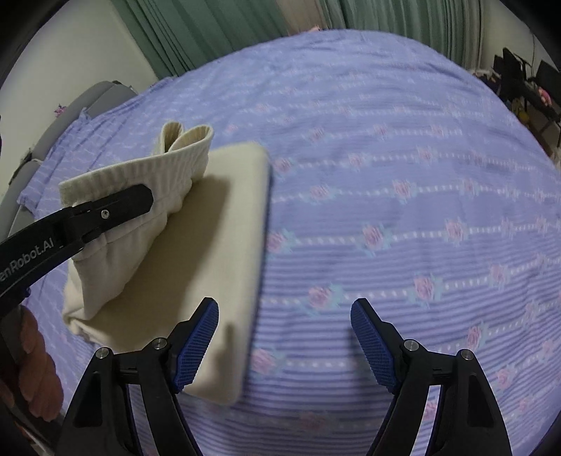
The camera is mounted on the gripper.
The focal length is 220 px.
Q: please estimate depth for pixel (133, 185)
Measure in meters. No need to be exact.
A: 0.10 m.
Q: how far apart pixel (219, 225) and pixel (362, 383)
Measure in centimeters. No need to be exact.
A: 18 cm.
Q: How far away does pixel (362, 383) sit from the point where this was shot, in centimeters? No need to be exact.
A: 12 cm.
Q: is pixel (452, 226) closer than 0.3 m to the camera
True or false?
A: True.
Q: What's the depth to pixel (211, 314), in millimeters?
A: 108 mm.
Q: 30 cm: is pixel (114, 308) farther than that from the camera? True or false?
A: False.
